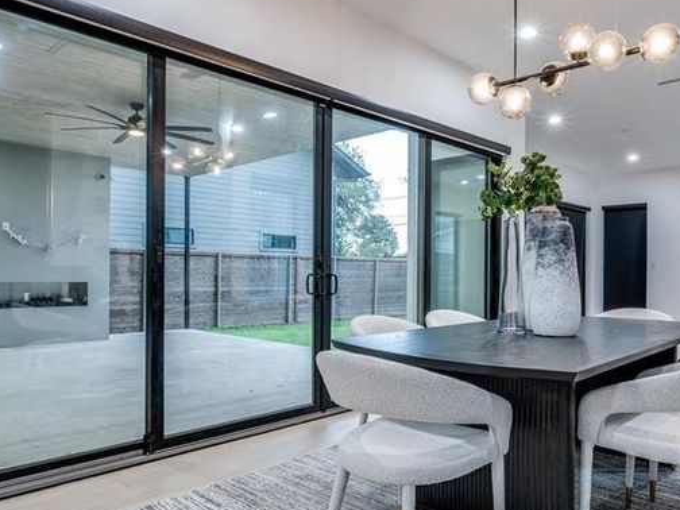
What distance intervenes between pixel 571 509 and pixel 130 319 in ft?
7.70

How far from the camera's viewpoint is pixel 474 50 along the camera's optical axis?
443 cm

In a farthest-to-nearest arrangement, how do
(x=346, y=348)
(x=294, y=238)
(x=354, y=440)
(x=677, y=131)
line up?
(x=677, y=131) → (x=294, y=238) → (x=346, y=348) → (x=354, y=440)

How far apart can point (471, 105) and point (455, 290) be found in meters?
1.73

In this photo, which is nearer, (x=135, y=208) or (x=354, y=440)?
(x=354, y=440)

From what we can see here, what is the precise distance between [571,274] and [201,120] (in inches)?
90.4

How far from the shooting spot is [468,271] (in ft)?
16.9

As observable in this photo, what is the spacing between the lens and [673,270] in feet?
27.0

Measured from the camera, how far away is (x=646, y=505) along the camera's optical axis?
2.12 m

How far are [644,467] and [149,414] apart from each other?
103 inches

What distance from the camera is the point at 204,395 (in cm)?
332

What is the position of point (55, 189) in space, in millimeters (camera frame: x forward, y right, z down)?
(2831, -1353, -310)

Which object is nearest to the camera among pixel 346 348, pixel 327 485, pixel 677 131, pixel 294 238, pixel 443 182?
pixel 346 348

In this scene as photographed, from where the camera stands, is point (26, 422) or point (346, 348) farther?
point (26, 422)

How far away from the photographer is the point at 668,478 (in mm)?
2405

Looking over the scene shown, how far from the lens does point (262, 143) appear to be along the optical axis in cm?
365

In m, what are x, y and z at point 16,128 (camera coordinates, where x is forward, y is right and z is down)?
(2.75, -1.48, -0.58)

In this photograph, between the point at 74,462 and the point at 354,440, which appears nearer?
the point at 354,440

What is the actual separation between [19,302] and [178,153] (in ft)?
3.59

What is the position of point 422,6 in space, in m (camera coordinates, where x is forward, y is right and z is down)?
(3.77, 0.60, -1.73)

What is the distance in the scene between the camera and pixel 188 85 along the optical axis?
3.23 m

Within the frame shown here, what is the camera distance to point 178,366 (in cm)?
316

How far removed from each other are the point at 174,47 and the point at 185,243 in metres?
1.04
